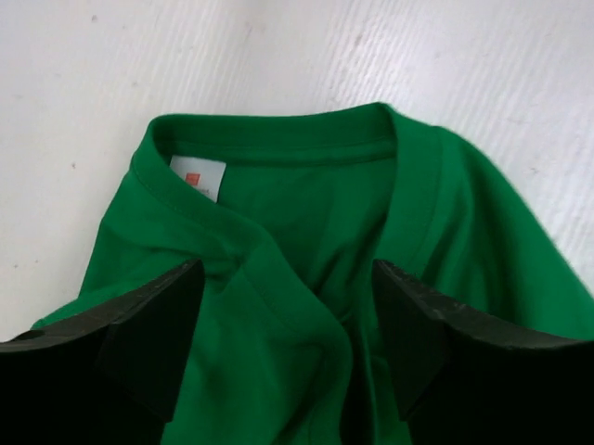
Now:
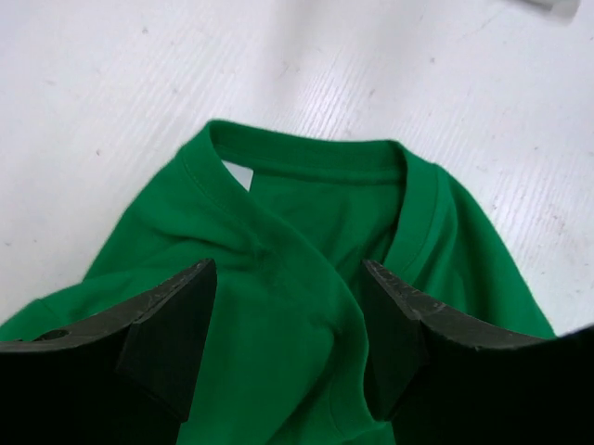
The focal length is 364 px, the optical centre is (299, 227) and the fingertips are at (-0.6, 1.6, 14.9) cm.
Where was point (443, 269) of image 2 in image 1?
[454, 263]
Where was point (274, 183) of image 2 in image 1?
[248, 174]
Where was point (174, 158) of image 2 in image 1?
[130, 167]
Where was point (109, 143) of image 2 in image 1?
[82, 154]
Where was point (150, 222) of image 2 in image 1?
[123, 236]
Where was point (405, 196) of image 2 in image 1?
[397, 174]
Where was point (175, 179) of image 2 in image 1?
[132, 190]
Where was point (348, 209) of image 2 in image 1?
[336, 195]
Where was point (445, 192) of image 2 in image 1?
[453, 162]
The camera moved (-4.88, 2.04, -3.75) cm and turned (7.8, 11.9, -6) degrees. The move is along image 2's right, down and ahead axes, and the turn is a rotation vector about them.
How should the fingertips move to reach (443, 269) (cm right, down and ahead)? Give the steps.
Same point in image 1: (454, 263)
Lens distortion: small
With the camera's turn undone = (454, 263) rotated by (-7.8, -11.9, 6) degrees = (367, 322)
Disparity in x = 367 - 443 = -76 px
Pixels from centre = 367 - 299 = 68 px
Depth = (focal length * move right - pixels from centre * move ahead) / disparity = (364 * (-4.88) - 68 * (-3.75)) / (-76) = (-1776.32 - (-255)) / (-76) = -1521.32 / (-76) = 20.0 cm
Right of the camera = (x - centre x) * depth / focal length = (443 - 299) * 20.0 / 364 = 7.9 cm
Down from the camera = (y - centre y) * depth / focal length = (269 - 227) * 20.0 / 364 = 2.3 cm
Offset = (right, down, depth) - fingertips = (7.9, 2.3, 20.0) - (-0.6, 1.6, 14.9) = (8.5, 0.7, 5.1) cm
Between the fingers? no
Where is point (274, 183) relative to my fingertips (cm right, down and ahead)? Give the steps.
Same point in image 1: (248, 174)
Lens distortion: small
With the camera's turn undone = (248, 174) rotated by (-7.8, -11.9, 6) degrees = (172, 213)
Disparity in x = 172 - 274 = -102 px
Pixels from centre = 172 - 299 = -127 px
Depth = (focal length * move right - pixels from centre * move ahead) / disparity = (364 * (-4.88) - (-127) * (-3.75)) / (-102) = (-1776.32 - 476.25) / (-102) = -2252.57 / (-102) = 22.1 cm
Right of the camera = (x - centre x) * depth / focal length = (274 - 299) * 22.1 / 364 = -1.5 cm
Down from the camera = (y - centre y) * depth / focal length = (183 - 227) * 22.1 / 364 = -2.7 cm
Offset = (right, down, depth) - fingertips = (-1.5, -2.7, 22.1) - (-0.6, 1.6, 14.9) = (-0.9, -4.3, 7.2) cm
Between the fingers? no
